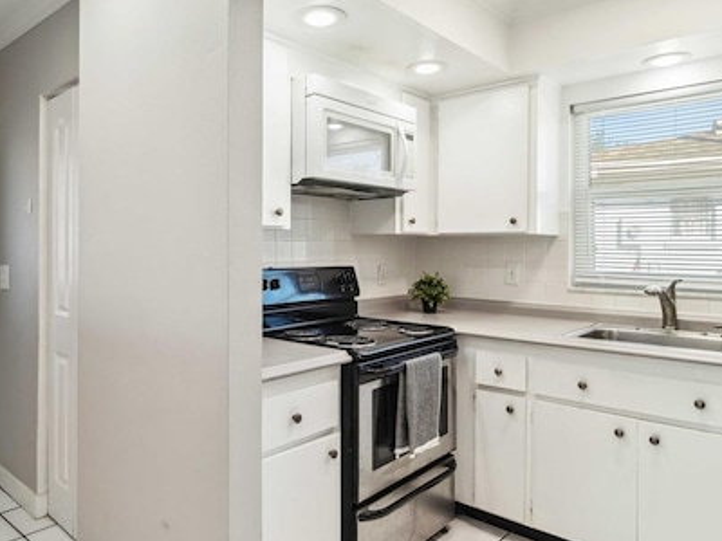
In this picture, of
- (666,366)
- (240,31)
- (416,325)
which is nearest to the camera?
(240,31)

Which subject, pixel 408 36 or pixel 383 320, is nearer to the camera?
pixel 408 36

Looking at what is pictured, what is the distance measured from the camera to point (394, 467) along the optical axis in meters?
2.20

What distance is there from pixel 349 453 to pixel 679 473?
1197mm

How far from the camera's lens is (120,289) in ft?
5.79

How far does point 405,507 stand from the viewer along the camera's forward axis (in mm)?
2244

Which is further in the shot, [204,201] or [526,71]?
[526,71]

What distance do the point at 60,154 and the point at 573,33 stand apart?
2403 mm

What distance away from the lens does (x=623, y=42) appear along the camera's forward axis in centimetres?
251

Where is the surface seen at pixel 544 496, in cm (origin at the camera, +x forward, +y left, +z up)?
(245, -75, -95)

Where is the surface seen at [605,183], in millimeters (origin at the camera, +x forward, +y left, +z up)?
(3023, -1241, 453)

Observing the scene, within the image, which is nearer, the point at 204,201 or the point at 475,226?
the point at 204,201

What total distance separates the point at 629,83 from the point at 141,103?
2.37 meters

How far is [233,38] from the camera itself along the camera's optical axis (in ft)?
4.66

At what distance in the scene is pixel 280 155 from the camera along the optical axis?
88.7 inches

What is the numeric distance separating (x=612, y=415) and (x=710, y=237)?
3.47 ft

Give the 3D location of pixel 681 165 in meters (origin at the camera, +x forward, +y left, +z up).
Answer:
(2.81, -1.50, 0.50)

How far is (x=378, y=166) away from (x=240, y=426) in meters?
1.51

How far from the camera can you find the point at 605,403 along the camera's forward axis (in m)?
2.31

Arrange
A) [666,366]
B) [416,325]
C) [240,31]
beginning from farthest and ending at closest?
[416,325], [666,366], [240,31]

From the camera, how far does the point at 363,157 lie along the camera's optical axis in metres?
2.52

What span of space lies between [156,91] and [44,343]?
153 cm

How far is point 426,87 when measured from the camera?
2995mm
